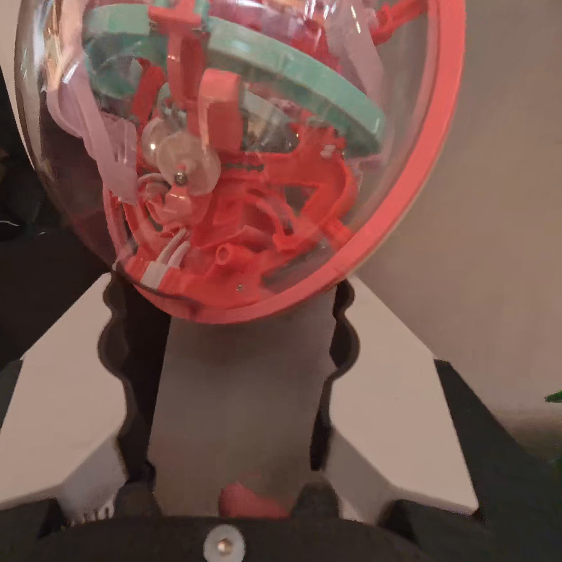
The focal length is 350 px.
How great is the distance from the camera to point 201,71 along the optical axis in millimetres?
95

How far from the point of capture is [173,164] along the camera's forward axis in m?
0.104

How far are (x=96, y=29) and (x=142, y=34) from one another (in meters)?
0.014

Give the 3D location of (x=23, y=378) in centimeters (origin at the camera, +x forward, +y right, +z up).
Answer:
(7.1, -5.9, -2.2)

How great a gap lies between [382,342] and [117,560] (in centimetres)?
7.5

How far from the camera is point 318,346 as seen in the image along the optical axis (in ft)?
0.614

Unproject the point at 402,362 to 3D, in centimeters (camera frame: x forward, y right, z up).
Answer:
(9.1, 2.9, -2.1)

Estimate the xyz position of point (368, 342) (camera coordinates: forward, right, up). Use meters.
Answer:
(0.097, 0.022, -0.017)

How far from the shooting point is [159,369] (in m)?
0.208

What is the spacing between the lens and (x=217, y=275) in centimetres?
11.6

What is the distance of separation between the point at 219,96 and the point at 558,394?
135mm

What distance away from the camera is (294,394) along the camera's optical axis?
179 mm

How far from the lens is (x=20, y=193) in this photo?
146.7 centimetres

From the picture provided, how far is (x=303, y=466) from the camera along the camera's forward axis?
164 millimetres

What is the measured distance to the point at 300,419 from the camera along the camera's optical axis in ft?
0.570
